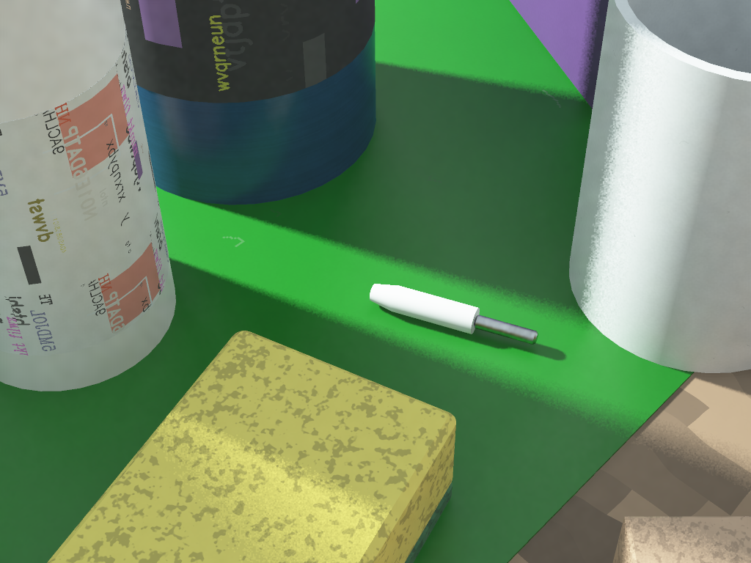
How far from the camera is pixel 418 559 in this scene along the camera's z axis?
28.5 cm

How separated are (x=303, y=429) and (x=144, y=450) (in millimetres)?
36

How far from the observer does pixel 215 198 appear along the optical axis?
374 mm

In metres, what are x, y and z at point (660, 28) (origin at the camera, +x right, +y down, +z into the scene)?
(0.077, -0.069, 0.322)

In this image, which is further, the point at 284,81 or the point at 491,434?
the point at 284,81

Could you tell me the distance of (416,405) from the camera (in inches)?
10.90

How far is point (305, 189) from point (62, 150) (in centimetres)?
11.8

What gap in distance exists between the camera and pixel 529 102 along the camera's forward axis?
41.0 cm

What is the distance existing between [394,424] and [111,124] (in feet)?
0.316

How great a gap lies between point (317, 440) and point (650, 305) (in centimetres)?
10.1

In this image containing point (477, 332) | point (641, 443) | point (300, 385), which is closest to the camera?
point (300, 385)

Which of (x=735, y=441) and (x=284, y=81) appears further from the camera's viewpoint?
(x=284, y=81)

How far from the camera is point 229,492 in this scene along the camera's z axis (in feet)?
0.855

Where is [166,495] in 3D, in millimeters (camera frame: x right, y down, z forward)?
(-46, 47, 260)

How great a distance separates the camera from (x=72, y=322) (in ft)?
1.003

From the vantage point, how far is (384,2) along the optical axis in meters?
0.455

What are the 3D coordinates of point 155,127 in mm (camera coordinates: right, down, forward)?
(-67, -47, 361)

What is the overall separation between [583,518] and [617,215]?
0.254 ft

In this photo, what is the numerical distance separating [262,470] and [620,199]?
0.114m

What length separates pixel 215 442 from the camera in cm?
27.0

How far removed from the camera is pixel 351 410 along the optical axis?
276mm

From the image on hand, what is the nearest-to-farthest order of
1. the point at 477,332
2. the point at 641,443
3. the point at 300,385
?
1. the point at 300,385
2. the point at 641,443
3. the point at 477,332
